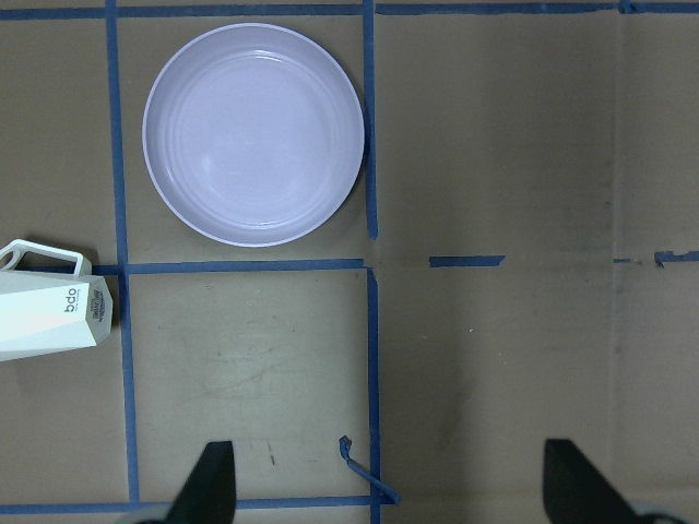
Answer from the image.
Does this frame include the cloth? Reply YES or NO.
NO

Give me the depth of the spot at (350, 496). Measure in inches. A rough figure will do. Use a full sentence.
Along the camera's viewing axis, the spot at (350, 496) is 20 inches out.

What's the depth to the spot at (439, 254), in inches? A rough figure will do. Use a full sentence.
The z-distance from the camera to the spot at (439, 254) is 19 inches.

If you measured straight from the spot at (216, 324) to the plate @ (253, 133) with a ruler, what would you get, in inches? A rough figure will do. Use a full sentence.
Going straight from the spot at (216, 324) to the plate @ (253, 133) covers 7 inches.

